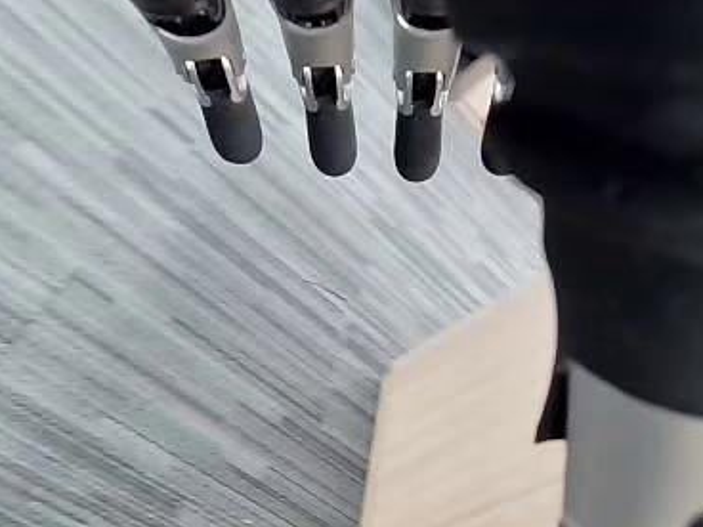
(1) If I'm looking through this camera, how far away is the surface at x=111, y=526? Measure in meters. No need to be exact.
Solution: That's 0.71 m.
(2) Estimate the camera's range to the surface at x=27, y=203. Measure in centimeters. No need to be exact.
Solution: Looks like 88 cm.
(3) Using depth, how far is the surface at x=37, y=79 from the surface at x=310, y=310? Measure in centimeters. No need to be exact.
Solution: 62 cm
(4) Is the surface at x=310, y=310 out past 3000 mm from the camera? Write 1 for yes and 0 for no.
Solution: 0
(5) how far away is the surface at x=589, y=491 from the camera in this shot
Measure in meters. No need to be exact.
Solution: Roughly 0.06 m.
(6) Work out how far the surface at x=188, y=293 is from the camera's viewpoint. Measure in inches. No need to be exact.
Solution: About 39 in from the camera.
